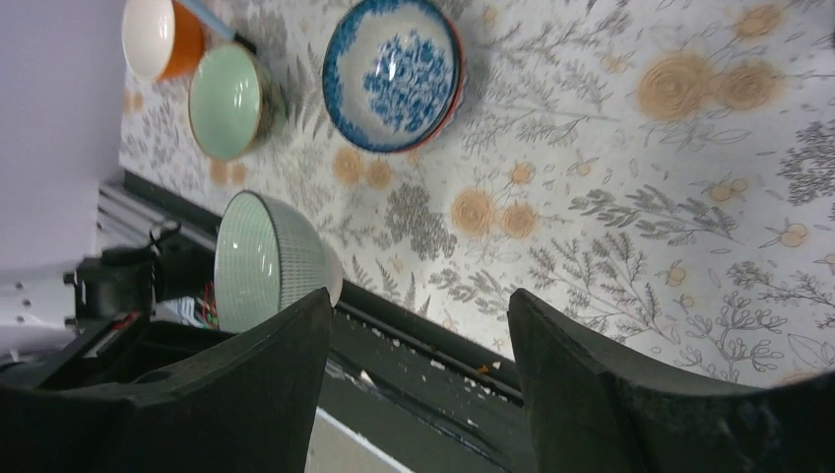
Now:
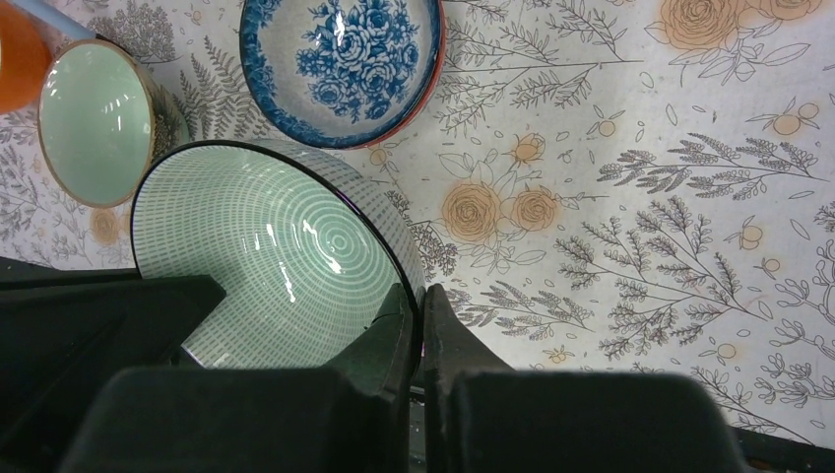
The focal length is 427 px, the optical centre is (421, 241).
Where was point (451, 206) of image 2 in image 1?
[459, 206]
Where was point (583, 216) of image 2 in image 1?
[553, 233]
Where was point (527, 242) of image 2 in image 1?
[508, 245]
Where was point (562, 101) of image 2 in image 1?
[554, 141]
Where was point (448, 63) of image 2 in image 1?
[476, 96]
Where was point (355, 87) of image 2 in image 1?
[402, 105]
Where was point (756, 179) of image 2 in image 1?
[688, 232]
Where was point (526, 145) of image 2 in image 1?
[521, 170]
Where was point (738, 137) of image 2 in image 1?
[681, 195]
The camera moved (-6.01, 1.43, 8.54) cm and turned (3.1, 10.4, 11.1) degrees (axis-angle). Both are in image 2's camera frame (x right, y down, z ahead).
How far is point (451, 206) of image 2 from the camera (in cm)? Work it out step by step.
Match in image 1: (459, 206)
Lens distortion: small
Without the rotation = (459, 206) rotated by (-3.1, -10.4, -11.1) degrees = (377, 230)
Parallax in x = 377 - 451 = -74 px
Pixels from centre = 377 - 421 = -44 px
Depth = (focal length · move right - pixels from centre · move ahead) / parallax = (427 · (-6.01) - (-44) · 8.54) / (-74) = (-2566.27 - (-375.76)) / (-74) = -2190.51 / (-74) = 29.6 cm
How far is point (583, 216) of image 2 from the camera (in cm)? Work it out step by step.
Match in image 1: (553, 233)
Lens distortion: small
Without the rotation = (553, 233) rotated by (-3.1, -10.4, -11.1) degrees = (470, 239)
Parallax in x = 470 - 583 = -113 px
Pixels from centre = 470 - 421 = 49 px
Depth = (focal length · move right - pixels from centre · move ahead) / parallax = (427 · (-6.01) - 49 · 8.54) / (-113) = (-2566.27 - 418.46) / (-113) = -2984.73 / (-113) = 26.4 cm
